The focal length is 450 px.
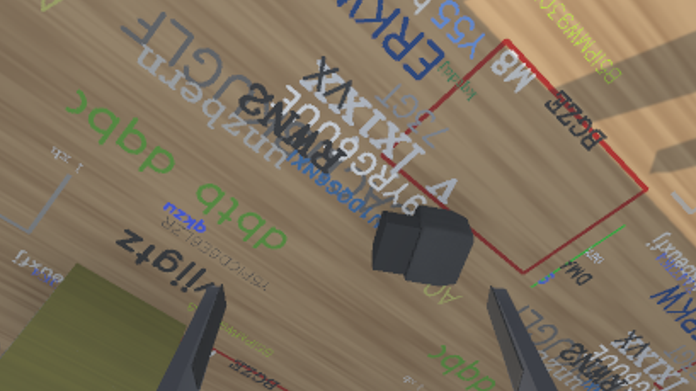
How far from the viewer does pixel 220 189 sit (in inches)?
7.07

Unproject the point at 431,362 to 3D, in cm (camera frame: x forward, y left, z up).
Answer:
(23.5, -4.2, -8.3)

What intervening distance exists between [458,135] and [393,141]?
2.4 centimetres

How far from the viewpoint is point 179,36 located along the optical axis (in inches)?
5.75

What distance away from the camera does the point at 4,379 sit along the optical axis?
158 mm

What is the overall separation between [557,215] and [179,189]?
153 millimetres

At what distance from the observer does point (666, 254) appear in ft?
0.642

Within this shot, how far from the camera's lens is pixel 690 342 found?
225 mm

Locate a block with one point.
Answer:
(68, 378)

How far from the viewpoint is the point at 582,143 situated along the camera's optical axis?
0.549 ft

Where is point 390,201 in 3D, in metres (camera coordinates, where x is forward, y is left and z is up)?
(0.182, -0.017, -0.002)

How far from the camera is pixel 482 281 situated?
20.5 cm

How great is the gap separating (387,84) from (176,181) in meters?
0.092

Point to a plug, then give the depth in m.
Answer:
[422, 245], 0.172 m

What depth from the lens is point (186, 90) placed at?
157mm
